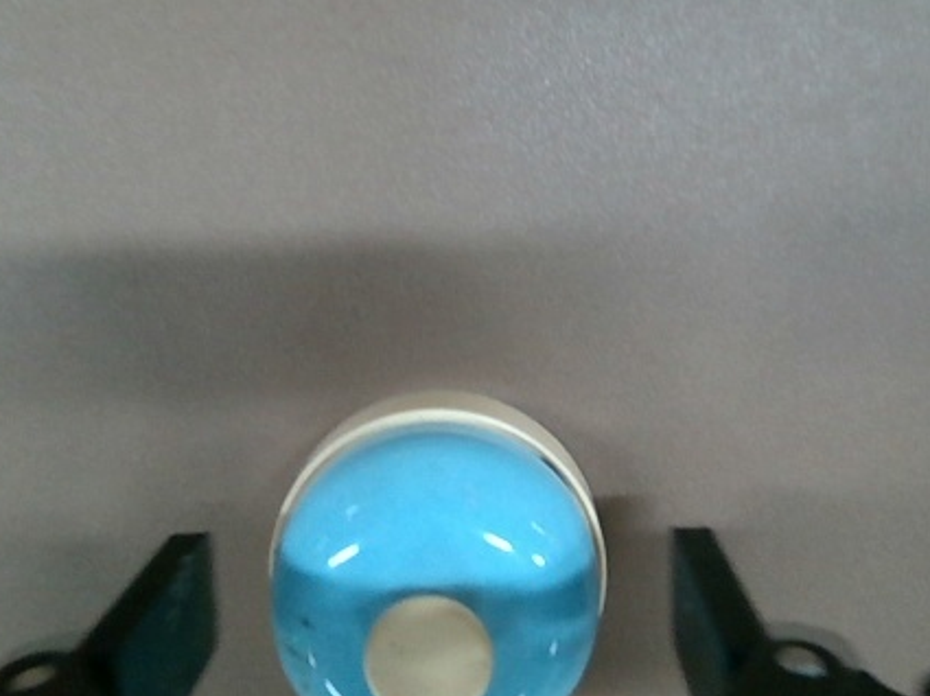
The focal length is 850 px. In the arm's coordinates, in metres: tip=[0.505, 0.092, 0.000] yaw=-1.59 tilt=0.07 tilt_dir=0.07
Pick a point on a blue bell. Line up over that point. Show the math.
Blue bell: pixel (436, 592)
Going straight down, the gripper lands at: (441, 552)
Error right in the image ~ 0.001 m
Error up in the image ~ 0.007 m (as if seen from straight overhead; perspective puts the point's pixel below the landing spot)
Image right, in the arm's axes = (cos(yaw), sin(yaw)) = (cos(-1.59), sin(-1.59)) = (-0.019, -1.000)
Image up, in the arm's axes = (-sin(yaw), cos(yaw)) = (1.000, -0.019)
Move = error right * image right + error up * image up = 0.001 * (-0.019, -1.000) + 0.007 * (1.000, -0.019) = (0.007, -0.001) m
New position = tip + move = (0.505, 0.092) + (0.007, -0.001) = (0.512, 0.091) m
Distance to move = sqrt(0.007**2 + (-0.001)**2) = 0.007 m
Already lined up (within 0.02 m)? 0.007 < 0.02, so yes
